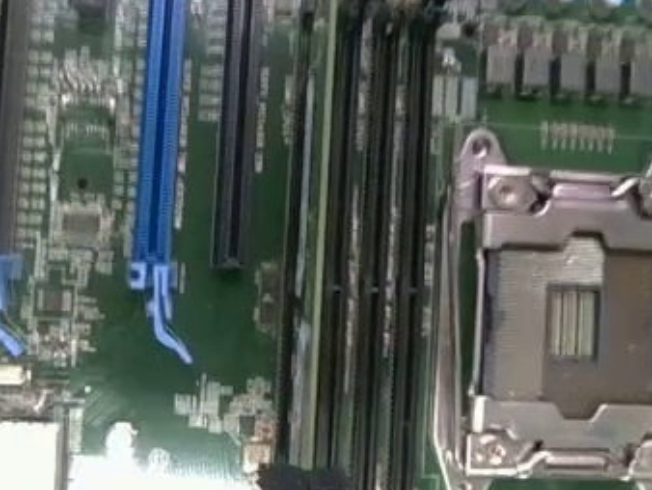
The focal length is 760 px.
- viewer distance to the surface at x=170, y=369: 0.20 meters.
- the surface at x=610, y=323 distance from lens: 0.22 meters.
- Euclidean distance the surface at x=477, y=215 to the surface at x=610, y=323: 0.05 meters.
- the surface at x=244, y=234 distance from lens: 0.20 meters.
- the surface at x=217, y=108 observed depth: 0.20 meters.
- the surface at x=477, y=215 distance from viewpoint: 0.21 meters.
- camera-to-surface at x=639, y=355 distance: 0.22 meters.
